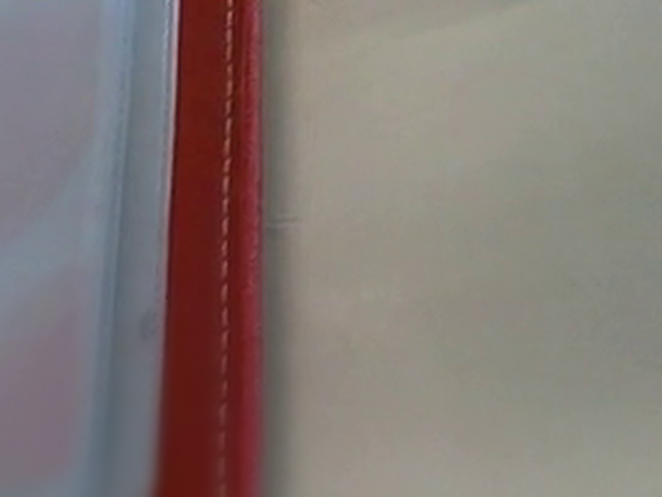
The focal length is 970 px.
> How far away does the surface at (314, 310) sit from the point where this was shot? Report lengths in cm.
11.4 cm
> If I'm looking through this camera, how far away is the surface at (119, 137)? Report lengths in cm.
13.1 cm
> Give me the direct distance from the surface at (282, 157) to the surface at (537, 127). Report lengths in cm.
3.3 cm
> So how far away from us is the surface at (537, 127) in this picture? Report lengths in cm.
11.2 cm
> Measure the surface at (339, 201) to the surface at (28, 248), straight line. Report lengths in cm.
4.3 cm
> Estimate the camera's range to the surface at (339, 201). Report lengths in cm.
12.0 cm
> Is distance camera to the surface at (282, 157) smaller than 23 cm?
yes
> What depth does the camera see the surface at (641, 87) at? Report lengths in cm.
10.9 cm
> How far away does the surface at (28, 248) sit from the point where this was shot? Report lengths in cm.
12.8 cm
